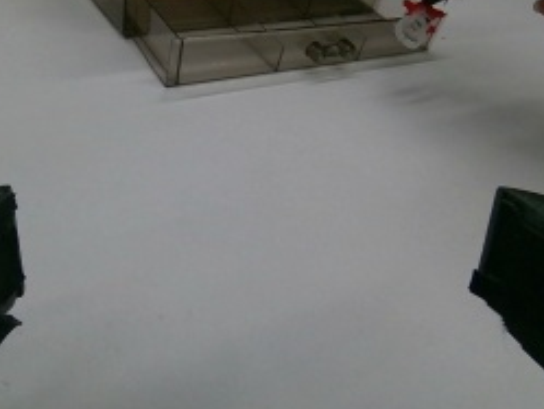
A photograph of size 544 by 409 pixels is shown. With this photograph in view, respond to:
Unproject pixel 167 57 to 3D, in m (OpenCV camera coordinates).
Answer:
(-0.061, -0.085, 0.267)

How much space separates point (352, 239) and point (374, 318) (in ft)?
0.13

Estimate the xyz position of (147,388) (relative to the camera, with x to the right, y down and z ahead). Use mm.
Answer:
(-39, 58, 146)

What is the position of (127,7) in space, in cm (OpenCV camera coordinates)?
(-9.2, -12.6, 29.0)

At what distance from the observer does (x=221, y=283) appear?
183mm

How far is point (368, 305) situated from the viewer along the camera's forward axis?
193mm

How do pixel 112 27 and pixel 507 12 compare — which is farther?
pixel 507 12

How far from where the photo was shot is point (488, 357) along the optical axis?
190mm

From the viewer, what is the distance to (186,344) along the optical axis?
16.0cm

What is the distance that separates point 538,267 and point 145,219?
148 mm

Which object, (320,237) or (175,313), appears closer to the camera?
(175,313)

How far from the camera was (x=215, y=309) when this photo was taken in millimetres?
173

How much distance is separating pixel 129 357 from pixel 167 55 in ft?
0.59

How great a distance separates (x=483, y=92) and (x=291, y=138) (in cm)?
18.0

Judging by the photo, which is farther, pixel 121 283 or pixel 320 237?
pixel 320 237

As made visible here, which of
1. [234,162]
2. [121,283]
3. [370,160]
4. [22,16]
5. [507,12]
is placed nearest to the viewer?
[121,283]

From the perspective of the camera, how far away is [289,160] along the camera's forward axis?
250mm

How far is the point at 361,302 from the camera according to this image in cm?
19.4

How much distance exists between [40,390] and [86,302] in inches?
1.31

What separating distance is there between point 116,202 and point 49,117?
2.74 inches

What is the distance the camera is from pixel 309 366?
16.7cm

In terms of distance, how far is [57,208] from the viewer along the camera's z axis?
18.7 cm

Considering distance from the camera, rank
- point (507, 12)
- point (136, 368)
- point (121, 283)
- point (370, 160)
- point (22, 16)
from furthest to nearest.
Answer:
1. point (507, 12)
2. point (22, 16)
3. point (370, 160)
4. point (121, 283)
5. point (136, 368)
